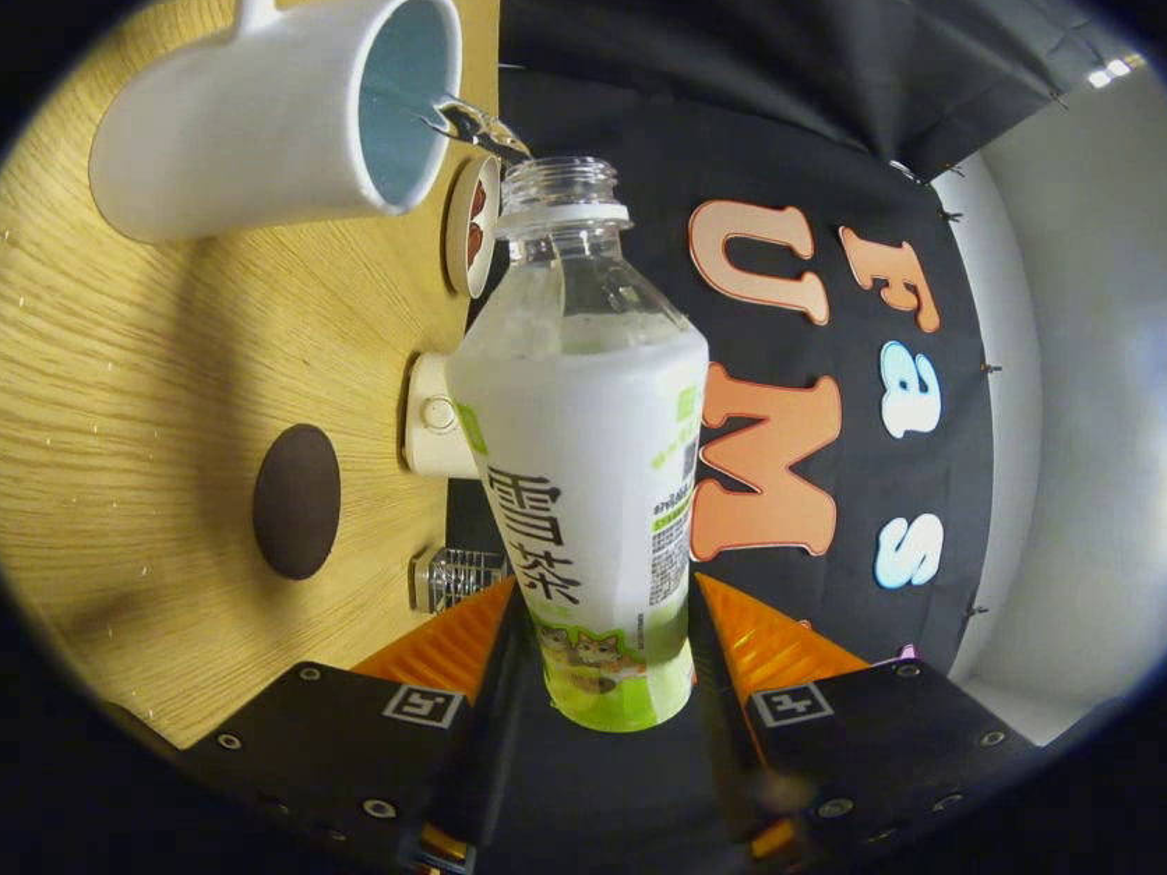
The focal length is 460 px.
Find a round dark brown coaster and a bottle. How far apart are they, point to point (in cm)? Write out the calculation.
Round dark brown coaster: at (299, 472), depth ≈ 21.9 cm
Bottle: at (578, 363), depth ≈ 7.6 cm
Gap in the image plane ≈ 18.8 cm
Depth gap = 21.9 - 7.6 = 14.3 cm
Straight-line distance = √(gap in the image plane² + depth gap²) = √(18.8² + 14.3²) = 23.6 cm
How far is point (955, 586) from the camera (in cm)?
80.7
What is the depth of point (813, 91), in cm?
80.6
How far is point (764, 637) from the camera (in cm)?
9.7
